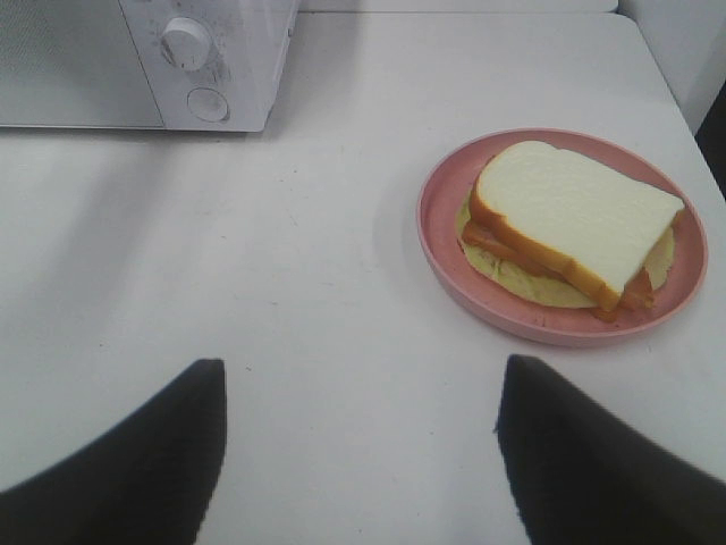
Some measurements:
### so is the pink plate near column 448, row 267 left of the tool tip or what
no

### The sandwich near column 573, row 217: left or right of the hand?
Right, as far as I can tell.

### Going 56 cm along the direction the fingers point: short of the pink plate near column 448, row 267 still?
no

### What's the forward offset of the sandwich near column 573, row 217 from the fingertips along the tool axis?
Around 270 mm to go.

